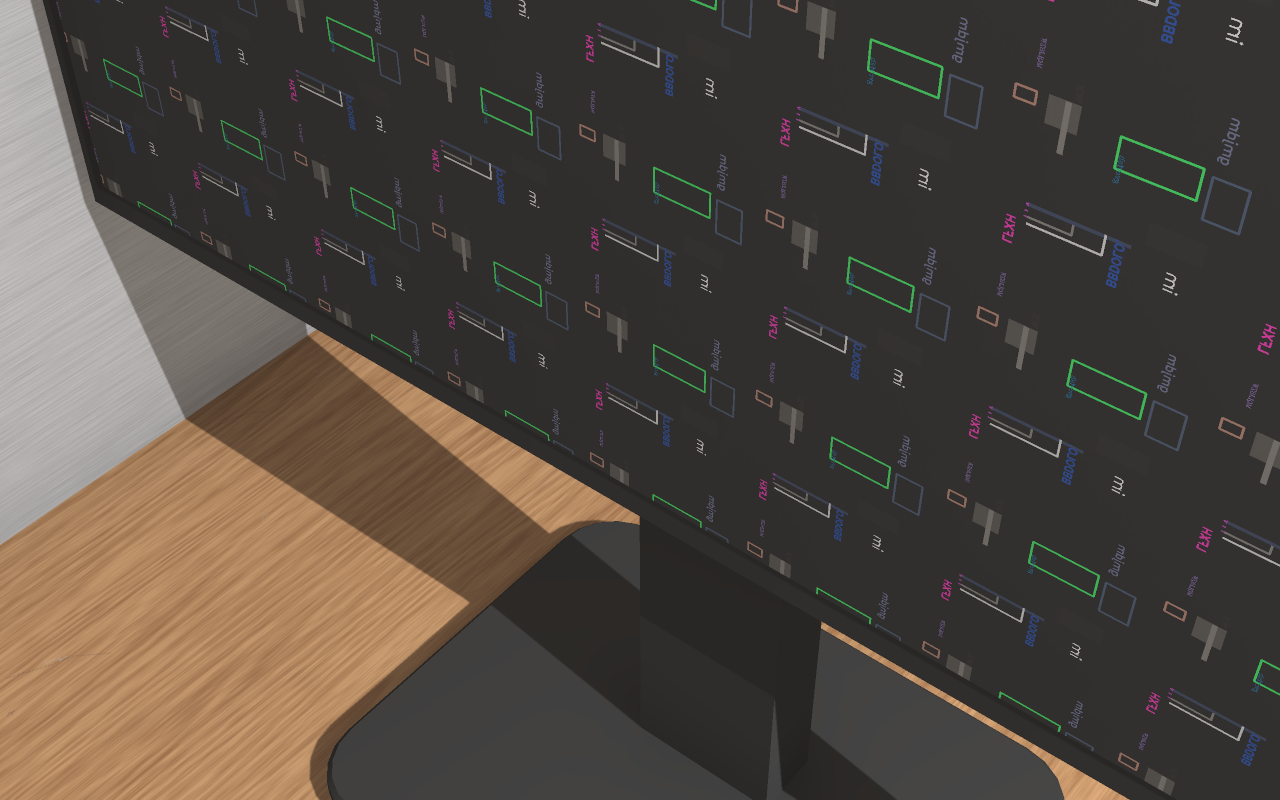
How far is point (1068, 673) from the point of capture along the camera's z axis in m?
0.450

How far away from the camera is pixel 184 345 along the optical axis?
74.4 centimetres

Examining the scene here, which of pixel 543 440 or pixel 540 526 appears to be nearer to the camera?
pixel 543 440

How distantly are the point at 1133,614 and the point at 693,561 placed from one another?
6.43 inches

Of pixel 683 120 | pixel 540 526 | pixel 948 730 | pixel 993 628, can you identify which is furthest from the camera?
pixel 540 526

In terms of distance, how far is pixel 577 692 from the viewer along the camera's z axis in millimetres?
642

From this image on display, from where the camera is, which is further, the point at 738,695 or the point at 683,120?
the point at 738,695

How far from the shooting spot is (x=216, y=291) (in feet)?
2.444

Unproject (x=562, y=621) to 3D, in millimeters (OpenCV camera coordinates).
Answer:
(-29, 84, 666)

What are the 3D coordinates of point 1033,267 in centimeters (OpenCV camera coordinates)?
(8.6, -2.9, 38.4)

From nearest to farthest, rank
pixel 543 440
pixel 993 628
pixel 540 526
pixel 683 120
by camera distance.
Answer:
pixel 683 120
pixel 993 628
pixel 543 440
pixel 540 526

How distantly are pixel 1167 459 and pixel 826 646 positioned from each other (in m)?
0.283

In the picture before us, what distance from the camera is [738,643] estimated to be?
56.0cm

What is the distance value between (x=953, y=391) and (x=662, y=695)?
0.224m

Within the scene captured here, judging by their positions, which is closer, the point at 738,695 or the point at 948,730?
the point at 738,695

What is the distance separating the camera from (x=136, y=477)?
738 mm

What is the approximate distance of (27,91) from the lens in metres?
0.624

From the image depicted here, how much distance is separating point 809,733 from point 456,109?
0.255 m

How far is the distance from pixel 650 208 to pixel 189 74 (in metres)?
0.192

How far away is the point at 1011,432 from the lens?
41.6 cm

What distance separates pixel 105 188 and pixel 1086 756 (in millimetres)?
402

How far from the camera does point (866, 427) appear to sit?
448 mm

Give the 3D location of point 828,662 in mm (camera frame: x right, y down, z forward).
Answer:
(70, 97, 651)
